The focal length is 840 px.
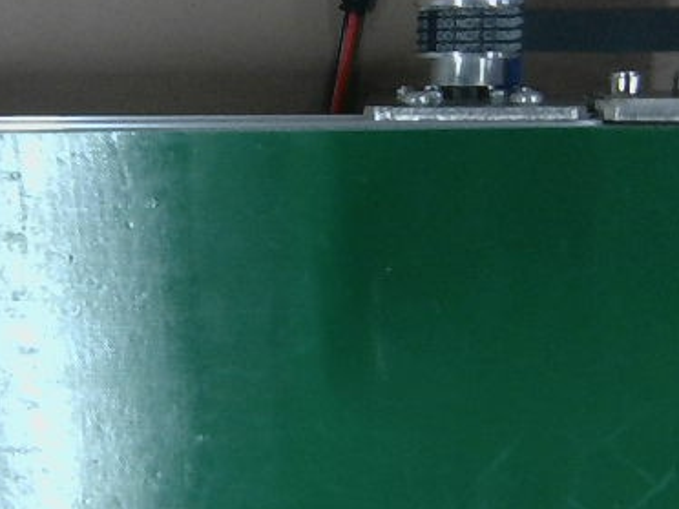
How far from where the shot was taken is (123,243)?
204 millimetres

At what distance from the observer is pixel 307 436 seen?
21.3 cm

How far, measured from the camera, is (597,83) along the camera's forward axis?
253 millimetres

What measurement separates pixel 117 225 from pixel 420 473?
98 mm

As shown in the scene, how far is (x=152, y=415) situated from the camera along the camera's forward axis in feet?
0.702

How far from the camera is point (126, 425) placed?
0.706 ft

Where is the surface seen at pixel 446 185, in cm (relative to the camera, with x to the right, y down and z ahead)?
(2.4, -1.6, 19.6)

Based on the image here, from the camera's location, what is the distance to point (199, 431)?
0.215 metres

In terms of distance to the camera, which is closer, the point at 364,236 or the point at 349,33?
the point at 364,236

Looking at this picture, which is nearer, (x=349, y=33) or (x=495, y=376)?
(x=495, y=376)

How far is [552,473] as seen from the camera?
0.693ft

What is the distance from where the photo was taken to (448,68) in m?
0.212

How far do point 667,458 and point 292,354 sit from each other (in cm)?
9.4

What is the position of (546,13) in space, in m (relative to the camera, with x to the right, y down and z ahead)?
(0.048, -0.057, 0.202)

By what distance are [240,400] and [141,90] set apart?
0.107 meters

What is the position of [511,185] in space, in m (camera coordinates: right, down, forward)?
(0.039, -0.016, 0.195)

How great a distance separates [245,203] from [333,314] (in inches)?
1.36

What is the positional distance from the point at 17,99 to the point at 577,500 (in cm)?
20.2

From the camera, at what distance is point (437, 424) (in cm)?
21.0

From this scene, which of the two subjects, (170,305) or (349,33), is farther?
(349,33)

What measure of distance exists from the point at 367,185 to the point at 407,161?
11 millimetres
